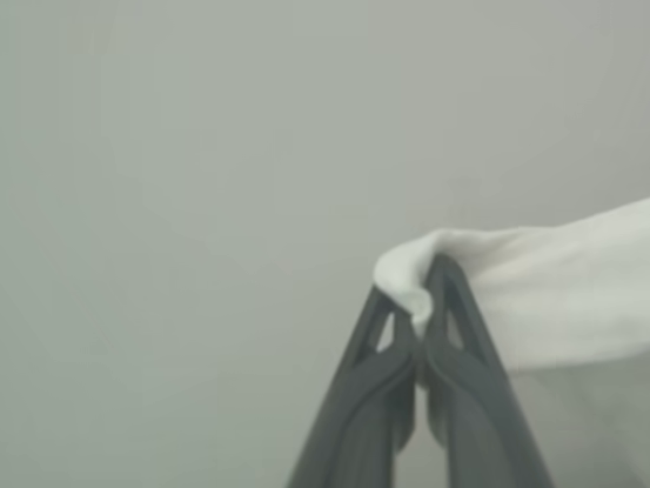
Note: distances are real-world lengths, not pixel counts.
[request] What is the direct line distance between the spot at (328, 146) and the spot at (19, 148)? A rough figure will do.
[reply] 29 cm.
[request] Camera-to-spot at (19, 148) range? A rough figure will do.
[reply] 59 cm.
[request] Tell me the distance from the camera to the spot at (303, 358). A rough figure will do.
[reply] 62 cm.
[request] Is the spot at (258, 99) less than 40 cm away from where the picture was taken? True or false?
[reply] False.
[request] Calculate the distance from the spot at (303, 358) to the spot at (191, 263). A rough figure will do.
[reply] 15 cm.
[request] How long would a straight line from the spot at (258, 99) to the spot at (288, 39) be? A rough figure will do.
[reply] 6 cm.
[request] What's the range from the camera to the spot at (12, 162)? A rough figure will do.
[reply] 60 cm.
